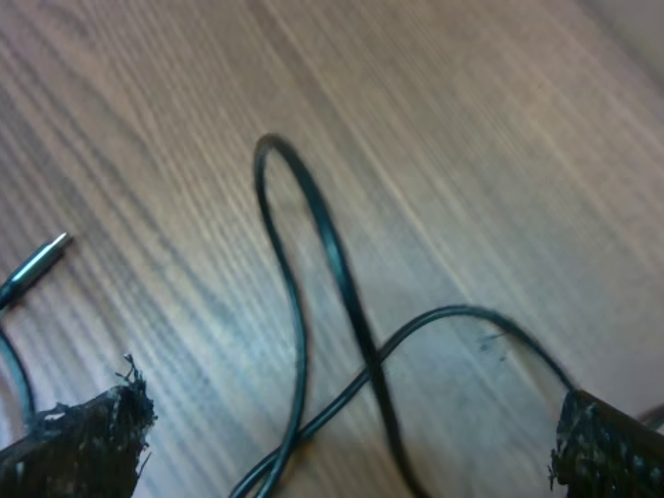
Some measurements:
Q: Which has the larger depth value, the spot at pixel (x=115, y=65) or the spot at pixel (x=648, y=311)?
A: spot at pixel (x=115, y=65)
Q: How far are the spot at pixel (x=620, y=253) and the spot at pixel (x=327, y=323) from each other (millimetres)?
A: 148
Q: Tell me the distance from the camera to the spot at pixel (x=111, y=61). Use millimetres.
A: 246
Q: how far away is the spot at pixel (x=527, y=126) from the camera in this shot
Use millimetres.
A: 231
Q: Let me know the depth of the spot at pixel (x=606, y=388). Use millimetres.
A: 198
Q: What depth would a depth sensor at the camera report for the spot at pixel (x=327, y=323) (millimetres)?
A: 208
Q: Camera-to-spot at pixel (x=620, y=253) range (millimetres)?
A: 213
